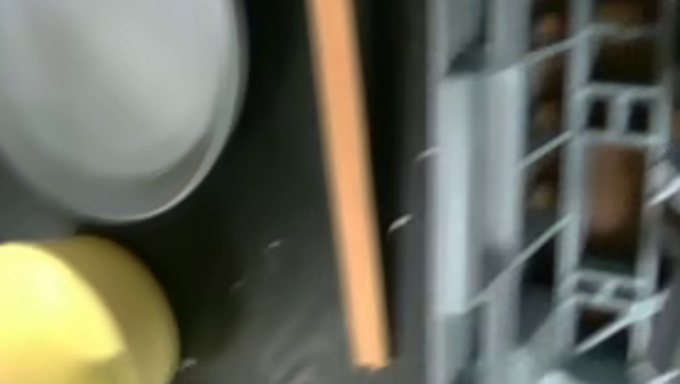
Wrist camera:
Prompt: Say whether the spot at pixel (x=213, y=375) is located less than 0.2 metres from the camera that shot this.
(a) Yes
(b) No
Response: (b) No

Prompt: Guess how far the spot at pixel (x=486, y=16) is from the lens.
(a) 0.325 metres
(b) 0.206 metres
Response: (b) 0.206 metres

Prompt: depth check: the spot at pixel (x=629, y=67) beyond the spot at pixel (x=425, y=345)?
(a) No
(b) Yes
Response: (a) No

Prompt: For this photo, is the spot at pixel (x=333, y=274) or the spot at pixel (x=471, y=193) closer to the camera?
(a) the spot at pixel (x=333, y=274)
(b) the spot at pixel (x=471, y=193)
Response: (b) the spot at pixel (x=471, y=193)

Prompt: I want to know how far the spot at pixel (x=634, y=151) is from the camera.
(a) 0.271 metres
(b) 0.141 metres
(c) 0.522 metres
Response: (a) 0.271 metres

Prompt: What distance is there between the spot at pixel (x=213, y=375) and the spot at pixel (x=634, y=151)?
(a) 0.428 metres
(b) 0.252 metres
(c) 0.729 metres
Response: (b) 0.252 metres

